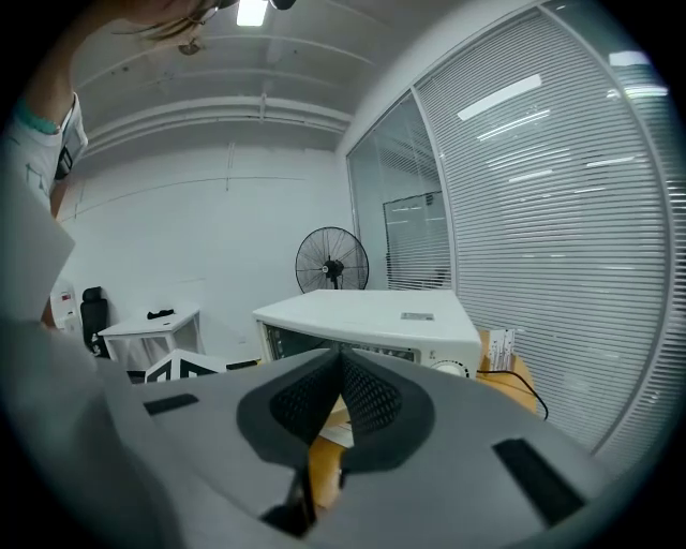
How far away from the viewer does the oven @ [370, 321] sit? 24.5 centimetres
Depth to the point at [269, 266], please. 163.4 centimetres
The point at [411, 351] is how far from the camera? 18.9 centimetres
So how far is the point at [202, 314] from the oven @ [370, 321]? 190.2 centimetres
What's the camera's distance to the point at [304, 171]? 175.4 centimetres
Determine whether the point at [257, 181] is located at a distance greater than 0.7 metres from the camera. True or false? true
